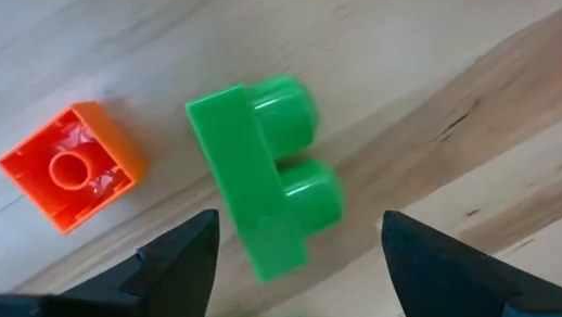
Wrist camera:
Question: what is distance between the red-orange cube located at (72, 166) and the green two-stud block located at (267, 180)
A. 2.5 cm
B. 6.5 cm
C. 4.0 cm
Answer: B. 6.5 cm

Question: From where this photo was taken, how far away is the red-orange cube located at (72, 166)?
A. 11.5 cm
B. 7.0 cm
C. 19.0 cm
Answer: A. 11.5 cm

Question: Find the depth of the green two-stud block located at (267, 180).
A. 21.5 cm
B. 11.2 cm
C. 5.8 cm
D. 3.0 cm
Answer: B. 11.2 cm

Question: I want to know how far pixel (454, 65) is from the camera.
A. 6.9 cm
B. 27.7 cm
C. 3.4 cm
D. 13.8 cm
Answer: D. 13.8 cm

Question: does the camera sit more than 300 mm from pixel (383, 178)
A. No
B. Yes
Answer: A. No

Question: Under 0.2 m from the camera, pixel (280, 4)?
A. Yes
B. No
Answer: A. Yes

